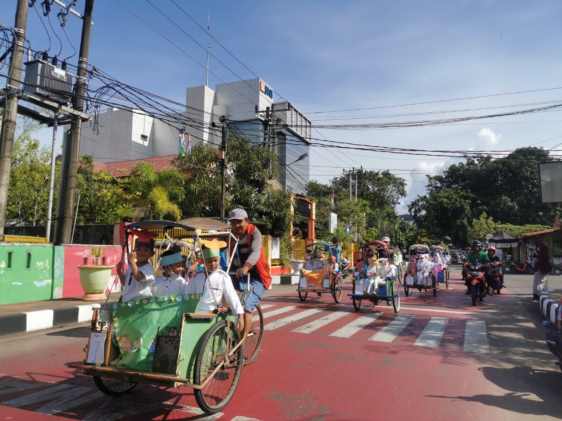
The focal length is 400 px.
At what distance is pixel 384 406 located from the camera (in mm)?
4043

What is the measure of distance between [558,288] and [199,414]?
17.7m

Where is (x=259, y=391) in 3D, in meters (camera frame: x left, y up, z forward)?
(0.24, -2.00, 4.40)

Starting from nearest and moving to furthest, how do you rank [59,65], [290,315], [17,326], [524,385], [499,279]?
1. [524,385]
2. [17,326]
3. [290,315]
4. [59,65]
5. [499,279]

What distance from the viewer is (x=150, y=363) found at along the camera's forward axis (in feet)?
11.7

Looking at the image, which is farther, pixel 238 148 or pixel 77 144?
pixel 238 148

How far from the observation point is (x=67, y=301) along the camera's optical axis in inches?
422

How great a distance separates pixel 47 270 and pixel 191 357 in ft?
29.8

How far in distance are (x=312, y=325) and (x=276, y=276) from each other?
10.6 m

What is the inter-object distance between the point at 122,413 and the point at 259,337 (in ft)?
7.65

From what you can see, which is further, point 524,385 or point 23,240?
point 23,240

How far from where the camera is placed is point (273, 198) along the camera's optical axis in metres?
19.9

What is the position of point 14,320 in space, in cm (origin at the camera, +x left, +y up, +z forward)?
(499, -207, 748)

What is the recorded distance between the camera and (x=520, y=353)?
245 inches

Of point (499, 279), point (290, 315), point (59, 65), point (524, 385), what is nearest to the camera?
point (524, 385)

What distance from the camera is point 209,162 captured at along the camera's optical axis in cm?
1998

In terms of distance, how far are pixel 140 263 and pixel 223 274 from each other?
92cm

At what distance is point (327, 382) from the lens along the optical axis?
4730 millimetres

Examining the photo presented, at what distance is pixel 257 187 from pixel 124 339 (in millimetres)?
16439

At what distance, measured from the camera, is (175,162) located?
2123 centimetres

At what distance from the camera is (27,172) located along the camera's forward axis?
22.8m

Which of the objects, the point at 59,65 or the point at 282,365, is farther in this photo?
the point at 59,65

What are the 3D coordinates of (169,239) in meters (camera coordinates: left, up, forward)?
(1.29, -0.34, 4.61)
